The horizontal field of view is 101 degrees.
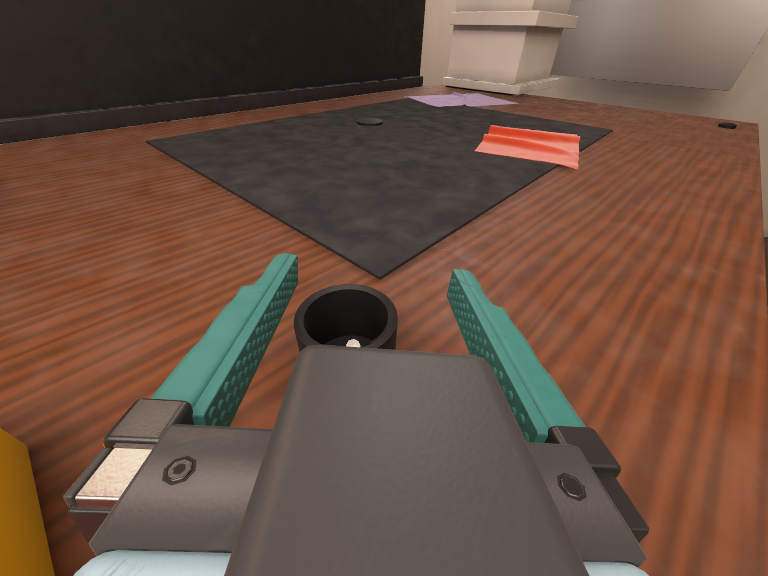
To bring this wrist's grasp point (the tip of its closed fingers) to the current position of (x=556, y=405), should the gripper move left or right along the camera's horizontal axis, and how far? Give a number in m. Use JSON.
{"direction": "right", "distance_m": 0.052}

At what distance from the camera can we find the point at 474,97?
123.2cm

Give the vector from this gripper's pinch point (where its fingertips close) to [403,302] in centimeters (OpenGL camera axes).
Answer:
(2.3, -2.0, -12.3)

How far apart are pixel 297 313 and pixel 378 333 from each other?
0.065 metres

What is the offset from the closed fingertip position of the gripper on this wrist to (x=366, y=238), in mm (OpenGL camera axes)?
(-16, 52, -202)

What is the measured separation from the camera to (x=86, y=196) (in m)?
0.456

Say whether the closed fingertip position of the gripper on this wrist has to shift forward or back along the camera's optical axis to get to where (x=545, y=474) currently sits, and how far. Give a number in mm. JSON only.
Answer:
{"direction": "back", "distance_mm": 111}

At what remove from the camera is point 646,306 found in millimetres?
294

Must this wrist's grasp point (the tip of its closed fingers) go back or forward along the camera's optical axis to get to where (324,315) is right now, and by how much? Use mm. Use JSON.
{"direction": "forward", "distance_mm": 60}

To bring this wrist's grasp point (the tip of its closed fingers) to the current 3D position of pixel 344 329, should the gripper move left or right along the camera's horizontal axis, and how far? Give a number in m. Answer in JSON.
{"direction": "left", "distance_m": 0.026}

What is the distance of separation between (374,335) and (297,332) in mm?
71

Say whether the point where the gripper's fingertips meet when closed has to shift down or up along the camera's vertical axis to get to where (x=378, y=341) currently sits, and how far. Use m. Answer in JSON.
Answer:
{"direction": "down", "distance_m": 0.038}

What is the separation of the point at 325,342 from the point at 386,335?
0.075 meters

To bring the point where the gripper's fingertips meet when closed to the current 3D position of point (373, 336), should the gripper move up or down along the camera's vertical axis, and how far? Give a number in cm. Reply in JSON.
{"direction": "down", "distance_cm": 4.4}

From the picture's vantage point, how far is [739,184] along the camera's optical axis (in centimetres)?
54.9

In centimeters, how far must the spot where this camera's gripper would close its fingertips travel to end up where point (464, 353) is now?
11.8

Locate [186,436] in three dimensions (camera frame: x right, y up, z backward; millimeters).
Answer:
(-36, -27, -57)

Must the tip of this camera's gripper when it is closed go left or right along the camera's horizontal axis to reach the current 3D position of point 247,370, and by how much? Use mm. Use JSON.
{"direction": "left", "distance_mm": 38}

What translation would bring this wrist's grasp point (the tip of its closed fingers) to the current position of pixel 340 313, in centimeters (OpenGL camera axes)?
(-2.8, -2.5, -6.8)

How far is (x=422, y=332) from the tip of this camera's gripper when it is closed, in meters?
0.110
